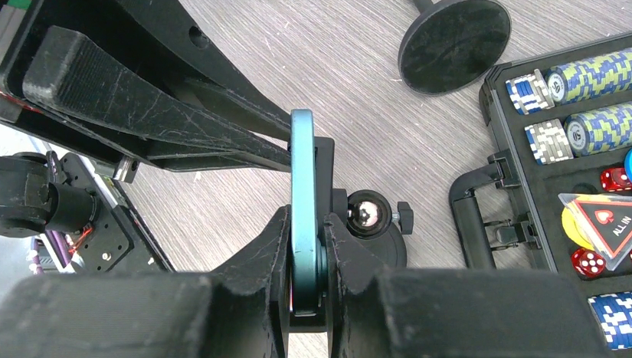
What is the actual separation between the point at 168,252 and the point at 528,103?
448mm

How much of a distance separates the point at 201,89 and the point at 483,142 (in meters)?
0.323

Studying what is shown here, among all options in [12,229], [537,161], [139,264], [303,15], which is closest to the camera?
[537,161]

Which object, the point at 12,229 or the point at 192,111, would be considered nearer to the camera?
the point at 192,111

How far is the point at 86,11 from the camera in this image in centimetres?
10.8

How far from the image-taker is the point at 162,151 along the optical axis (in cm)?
16.3

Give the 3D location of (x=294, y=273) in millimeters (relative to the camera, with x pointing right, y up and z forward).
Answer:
(-6, -27, 94)

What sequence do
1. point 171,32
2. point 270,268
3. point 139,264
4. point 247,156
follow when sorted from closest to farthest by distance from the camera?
point 270,268
point 171,32
point 247,156
point 139,264

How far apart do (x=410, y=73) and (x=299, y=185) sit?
30.0 centimetres

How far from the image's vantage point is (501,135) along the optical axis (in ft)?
1.066

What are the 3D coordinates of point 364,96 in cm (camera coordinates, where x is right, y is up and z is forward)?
(6.1, 10.3, 41.7)

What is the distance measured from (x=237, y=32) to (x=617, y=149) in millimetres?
474

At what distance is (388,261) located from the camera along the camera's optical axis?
13.65 inches

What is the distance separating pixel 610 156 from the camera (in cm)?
28.9

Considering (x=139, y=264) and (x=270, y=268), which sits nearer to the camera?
(x=270, y=268)

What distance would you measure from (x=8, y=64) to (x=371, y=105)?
1.185 feet

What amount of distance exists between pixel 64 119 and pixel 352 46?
380 mm

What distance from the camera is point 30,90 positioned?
92 mm

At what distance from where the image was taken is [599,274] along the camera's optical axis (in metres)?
0.273

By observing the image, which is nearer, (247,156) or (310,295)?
(310,295)

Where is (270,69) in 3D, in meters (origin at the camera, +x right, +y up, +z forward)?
(-0.064, 0.153, 0.462)

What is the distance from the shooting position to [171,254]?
43.4cm

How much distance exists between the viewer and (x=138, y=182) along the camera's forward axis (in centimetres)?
47.5
